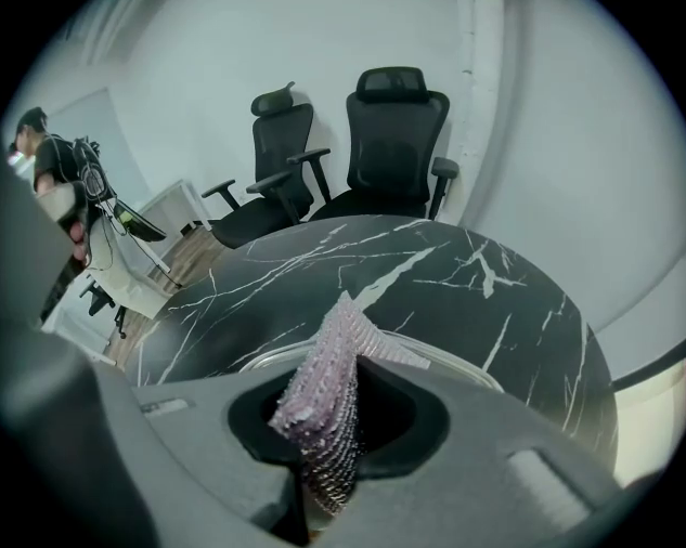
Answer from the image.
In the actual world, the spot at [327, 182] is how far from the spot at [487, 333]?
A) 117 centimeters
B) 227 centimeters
A)
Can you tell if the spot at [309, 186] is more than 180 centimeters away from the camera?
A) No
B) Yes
A)
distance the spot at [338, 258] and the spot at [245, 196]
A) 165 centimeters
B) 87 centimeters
A)
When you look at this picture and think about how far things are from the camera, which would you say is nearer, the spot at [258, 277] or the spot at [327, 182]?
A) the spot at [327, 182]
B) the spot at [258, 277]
B)
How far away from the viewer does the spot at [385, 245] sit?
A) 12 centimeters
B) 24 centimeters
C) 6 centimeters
B)
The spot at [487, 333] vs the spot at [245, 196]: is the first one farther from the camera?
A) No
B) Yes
A)
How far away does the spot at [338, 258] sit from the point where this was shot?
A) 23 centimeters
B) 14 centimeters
A)
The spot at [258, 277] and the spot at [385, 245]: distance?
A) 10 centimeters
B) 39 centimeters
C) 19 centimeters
C)
